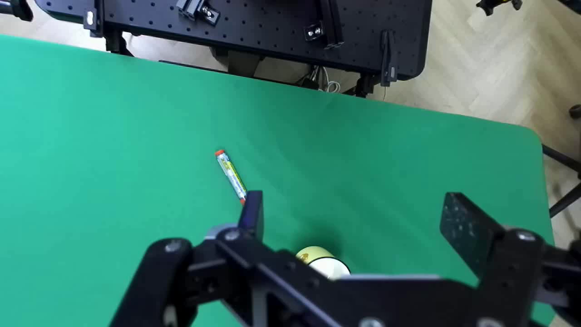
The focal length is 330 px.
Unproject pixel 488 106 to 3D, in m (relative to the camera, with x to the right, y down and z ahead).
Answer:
(0.943, -0.286, 1.603)

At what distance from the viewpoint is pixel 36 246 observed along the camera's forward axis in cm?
53.1

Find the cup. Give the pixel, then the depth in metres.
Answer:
[313, 253], 0.566 metres

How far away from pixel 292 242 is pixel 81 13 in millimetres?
516

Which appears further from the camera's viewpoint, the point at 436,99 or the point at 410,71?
the point at 436,99

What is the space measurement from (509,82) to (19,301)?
6.392 feet

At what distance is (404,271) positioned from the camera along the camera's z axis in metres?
0.664

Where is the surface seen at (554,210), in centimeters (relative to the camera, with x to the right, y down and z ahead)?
(119.4, 20.2, 151.4)

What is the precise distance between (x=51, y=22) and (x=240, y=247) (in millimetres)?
1352

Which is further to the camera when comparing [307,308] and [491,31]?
[491,31]

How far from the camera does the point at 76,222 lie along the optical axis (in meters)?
0.541

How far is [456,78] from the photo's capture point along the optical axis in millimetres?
1561

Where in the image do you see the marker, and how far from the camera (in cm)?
(231,174), 57.2 cm

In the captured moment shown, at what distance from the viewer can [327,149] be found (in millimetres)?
620

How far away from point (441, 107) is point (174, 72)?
4.392 feet

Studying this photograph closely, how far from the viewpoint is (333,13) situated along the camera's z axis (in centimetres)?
58.0

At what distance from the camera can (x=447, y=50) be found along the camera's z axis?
1543 millimetres

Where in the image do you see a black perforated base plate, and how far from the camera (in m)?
[272,27], 0.589 m

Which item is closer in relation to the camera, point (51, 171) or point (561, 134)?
point (51, 171)

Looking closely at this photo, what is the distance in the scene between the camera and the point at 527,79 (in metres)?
1.644
